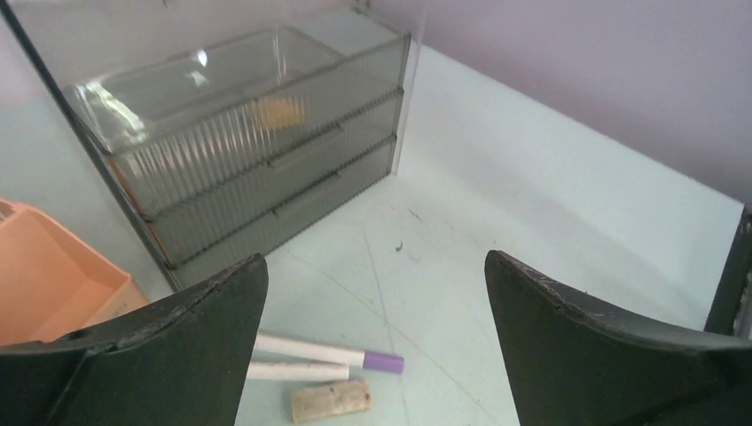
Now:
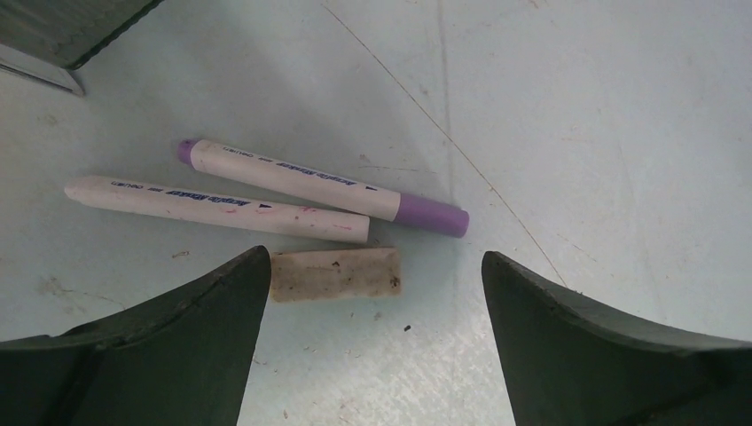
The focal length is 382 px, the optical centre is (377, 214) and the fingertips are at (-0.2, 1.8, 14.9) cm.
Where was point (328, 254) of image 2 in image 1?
[326, 386]
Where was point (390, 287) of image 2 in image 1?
[364, 401]
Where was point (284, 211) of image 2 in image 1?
[301, 365]
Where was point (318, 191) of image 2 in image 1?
[319, 353]
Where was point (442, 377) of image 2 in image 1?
out of view
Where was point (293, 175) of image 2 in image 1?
[306, 344]
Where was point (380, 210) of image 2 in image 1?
[354, 360]
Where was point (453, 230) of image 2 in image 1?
[396, 368]
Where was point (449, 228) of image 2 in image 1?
[394, 367]
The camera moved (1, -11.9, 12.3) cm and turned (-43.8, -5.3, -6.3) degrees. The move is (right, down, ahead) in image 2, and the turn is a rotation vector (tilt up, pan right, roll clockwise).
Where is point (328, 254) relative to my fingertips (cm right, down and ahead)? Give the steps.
Match in image 1: (326, 386)
Lens distortion: small
Corrected for the turn = (326, 386) rotated by (43.8, 5.3, 6.3) degrees = (363, 74)
Disparity in y = 74 - 254 = -180 px
Pixels from centre = 74 - 214 = -140 px
Depth = (focal length * move down - pixels from centre * move ahead) / disparity = (382 * (-11.9) - (-140) * 12.3) / (-180) = (-4545.8 - (-1722)) / (-180) = -2823.8 / (-180) = 15.7 cm
Right of the camera = (x - centre x) * depth / focal length = (328 - 377) * 15.7 / 382 = -2.0 cm
Down from the camera = (y - centre y) * depth / focal length = (254 - 214) * 15.7 / 382 = 1.6 cm
Offset = (right, down, depth) - fingertips = (-2.0, 1.6, 15.7) - (-0.2, 1.8, 14.9) = (-1.8, -0.2, 0.8) cm
If I closed now, would that point be between the fingertips? maybe
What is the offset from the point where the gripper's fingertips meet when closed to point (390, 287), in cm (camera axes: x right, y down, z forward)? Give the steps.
Match in image 1: (364, 401)
Lens distortion: small
Corrected for the turn = (364, 401) rotated by (43.8, 5.3, 6.3) degrees = (398, 92)
Disparity in y = 92 - 287 = -195 px
Pixels from centre = 92 - 214 = -122 px
Depth = (focal length * move down - pixels from centre * move ahead) / disparity = (382 * (-11.9) - (-122) * 12.3) / (-195) = (-4545.8 - (-1500.6)) / (-195) = -3045.2 / (-195) = 15.6 cm
Right of the camera = (x - centre x) * depth / focal length = (390 - 377) * 15.6 / 382 = 0.5 cm
Down from the camera = (y - centre y) * depth / focal length = (287 - 214) * 15.6 / 382 = 3.0 cm
Offset = (right, down, depth) - fingertips = (0.5, 3.0, 15.6) - (-0.2, 1.8, 14.9) = (0.7, 1.2, 0.7) cm
If I closed now, would that point be between the fingertips? maybe
